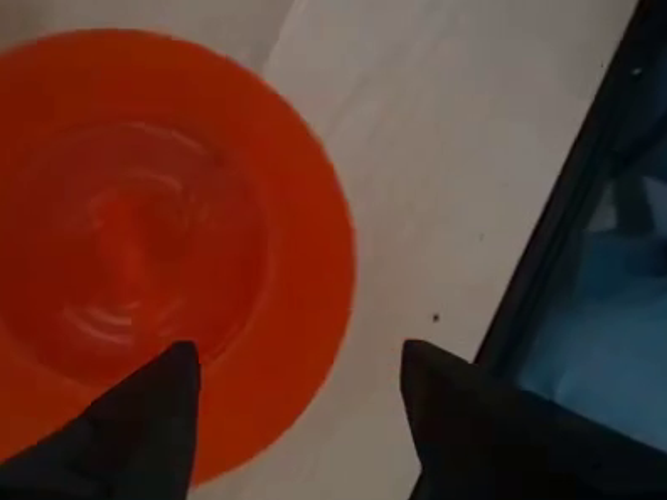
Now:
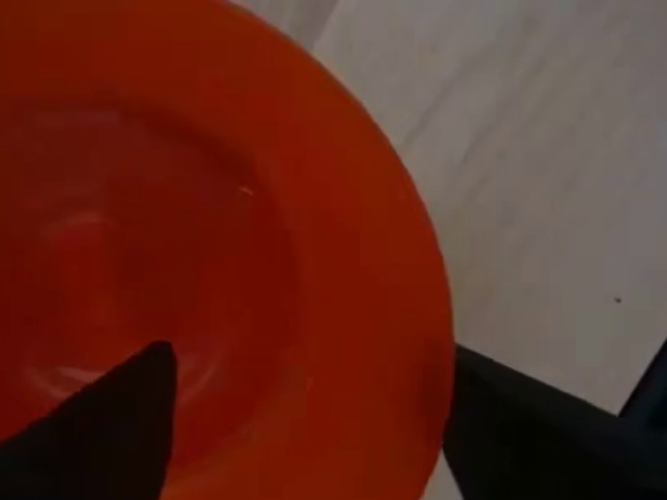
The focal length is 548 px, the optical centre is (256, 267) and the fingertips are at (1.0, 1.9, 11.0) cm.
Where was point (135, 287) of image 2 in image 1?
[153, 243]
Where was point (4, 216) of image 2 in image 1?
[65, 197]
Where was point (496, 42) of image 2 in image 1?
[382, 64]
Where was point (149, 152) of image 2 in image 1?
[160, 147]
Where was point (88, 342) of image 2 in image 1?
[122, 279]
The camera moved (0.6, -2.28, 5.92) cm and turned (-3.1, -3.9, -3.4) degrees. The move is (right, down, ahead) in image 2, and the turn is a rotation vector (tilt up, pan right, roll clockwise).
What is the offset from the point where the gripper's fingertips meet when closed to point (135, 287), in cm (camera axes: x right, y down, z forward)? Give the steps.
Match in image 1: (153, 243)
Lens distortion: small
Corrected for the turn = (153, 243) rotated by (3.1, 3.9, 3.4) degrees = (193, 209)
Disparity in y = 209 − 287 = -78 px
Pixels from centre = 209 − 267 = -58 px
Depth = (focal length × move down − pixels from centre × move ahead) ÷ disparity = (548 × (-2.28) − (-58) × 5.92) ÷ (-78) = (-1249.44 − (-343.36)) ÷ (-78) = -906.08 ÷ (-78) = 11.6 cm
Right of the camera = (x − centre x) × depth ÷ focal length = (135 − 256) × 11.6 ÷ 548 = -2.6 cm
Down from the camera = (y − centre y) × depth ÷ focal length = (287 − 267) × 11.6 ÷ 548 = 0.4 cm
From the fingertips = (right, down, depth) − fingertips = (-2.6, 0.4, 11.6) − (1.0, 1.9, 11.0) = (-3.6, -1.5, 0.6) cm
Between the fingers? maybe
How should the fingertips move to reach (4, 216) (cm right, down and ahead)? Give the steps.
Match in image 1: (65, 197)
Lens distortion: small
Corrected for the turn = (65, 197) rotated by (3.1, 3.9, 3.4) degrees = (110, 158)
Disparity in x = 110 − 4 = 106 px
Pixels from centre = 110 − 256 = -146 px
Depth = (focal length × move right − pixels from centre × move ahead) ÷ disparity = (548 × 0.6 − (-146) × 5.92) ÷ 106 = (328.8 − (-864.32)) ÷ 106 = 1193.12 ÷ 106 = 11.3 cm
Right of the camera = (x − centre x) × depth ÷ focal length = (4 − 256) × 11.3 ÷ 548 = -5.2 cm
Down from the camera = (y − centre y) × depth ÷ focal length = (216 − 267) × 11.3 ÷ 548 = -1.1 cm
From the fingertips = (right, down, depth) − fingertips = (-5.2, -1.1, 11.3) − (1.0, 1.9, 11.0) = (-6.2, -3.0, 0.3) cm
Between the fingers? no
